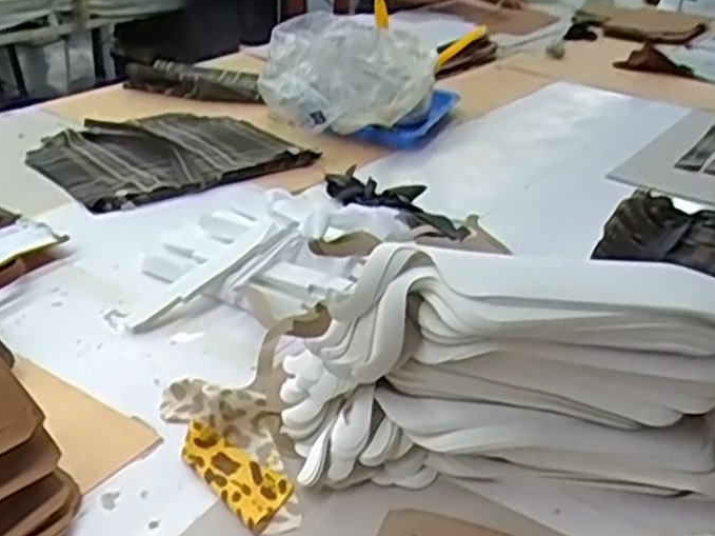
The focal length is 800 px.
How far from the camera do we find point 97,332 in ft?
2.482

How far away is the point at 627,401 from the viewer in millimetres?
578

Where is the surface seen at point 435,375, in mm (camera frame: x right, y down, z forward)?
(58, 80, 599)

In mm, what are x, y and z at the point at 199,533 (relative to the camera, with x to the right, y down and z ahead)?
(-111, 187, 558)

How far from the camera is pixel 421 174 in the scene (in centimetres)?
134.9

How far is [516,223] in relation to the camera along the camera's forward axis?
1.433m

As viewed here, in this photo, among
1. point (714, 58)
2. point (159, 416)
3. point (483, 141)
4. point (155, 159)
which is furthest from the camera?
point (714, 58)

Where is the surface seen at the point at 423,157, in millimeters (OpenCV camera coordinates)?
(108, -179, 1315)

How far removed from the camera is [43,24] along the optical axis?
7.877 feet

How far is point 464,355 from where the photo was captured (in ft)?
1.890

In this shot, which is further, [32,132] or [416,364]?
[32,132]

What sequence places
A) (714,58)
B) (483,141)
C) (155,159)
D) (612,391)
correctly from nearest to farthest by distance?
(612,391) → (155,159) → (483,141) → (714,58)

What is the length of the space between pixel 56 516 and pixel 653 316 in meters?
0.434

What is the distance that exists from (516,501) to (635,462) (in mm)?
92

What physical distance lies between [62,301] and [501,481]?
1.530 ft

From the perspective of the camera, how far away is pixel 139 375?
2.320 ft

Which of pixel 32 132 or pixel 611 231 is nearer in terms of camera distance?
pixel 611 231

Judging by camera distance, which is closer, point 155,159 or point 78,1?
point 155,159

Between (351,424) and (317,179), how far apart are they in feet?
1.832

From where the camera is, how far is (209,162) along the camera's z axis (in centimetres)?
112.6

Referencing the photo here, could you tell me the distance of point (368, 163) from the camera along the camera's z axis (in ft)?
3.961

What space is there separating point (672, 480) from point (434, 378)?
7.49 inches

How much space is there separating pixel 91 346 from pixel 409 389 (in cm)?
31.4
